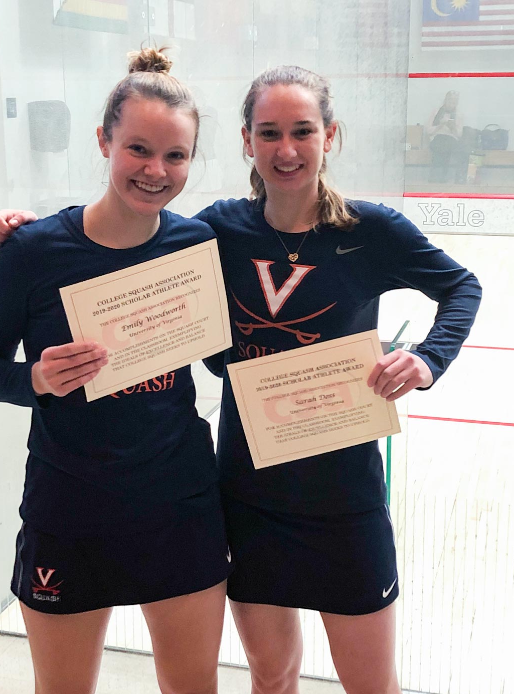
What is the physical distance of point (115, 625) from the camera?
2318 millimetres

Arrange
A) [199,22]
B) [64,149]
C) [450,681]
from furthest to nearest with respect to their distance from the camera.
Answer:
[199,22] → [64,149] → [450,681]

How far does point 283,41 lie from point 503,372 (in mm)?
2019

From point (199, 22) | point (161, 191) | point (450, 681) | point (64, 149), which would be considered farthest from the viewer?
point (199, 22)

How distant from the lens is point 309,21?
5.22 metres

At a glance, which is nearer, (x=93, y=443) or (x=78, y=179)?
(x=93, y=443)

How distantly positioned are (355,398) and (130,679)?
3.95ft

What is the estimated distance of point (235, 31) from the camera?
13.0ft

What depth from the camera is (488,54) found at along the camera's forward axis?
8.21 m

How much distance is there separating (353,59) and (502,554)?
4.97 m

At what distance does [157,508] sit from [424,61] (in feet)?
25.0

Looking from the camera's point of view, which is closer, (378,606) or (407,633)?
(378,606)

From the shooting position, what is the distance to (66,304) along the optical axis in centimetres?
125

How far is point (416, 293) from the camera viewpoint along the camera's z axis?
3402 millimetres

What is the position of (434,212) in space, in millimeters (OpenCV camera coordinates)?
(1624, -1230, 8456)

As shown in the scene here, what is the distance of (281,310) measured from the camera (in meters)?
1.36

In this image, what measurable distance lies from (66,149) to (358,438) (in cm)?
169

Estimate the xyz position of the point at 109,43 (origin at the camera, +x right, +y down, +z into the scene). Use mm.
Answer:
(-473, -972, 2953)

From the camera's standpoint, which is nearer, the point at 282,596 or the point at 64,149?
the point at 282,596

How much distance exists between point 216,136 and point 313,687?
90.5 inches

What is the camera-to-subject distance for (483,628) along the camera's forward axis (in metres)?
2.06

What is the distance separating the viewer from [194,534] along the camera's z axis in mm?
1362

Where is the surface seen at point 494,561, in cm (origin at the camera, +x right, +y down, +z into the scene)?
(53, 48, 205)
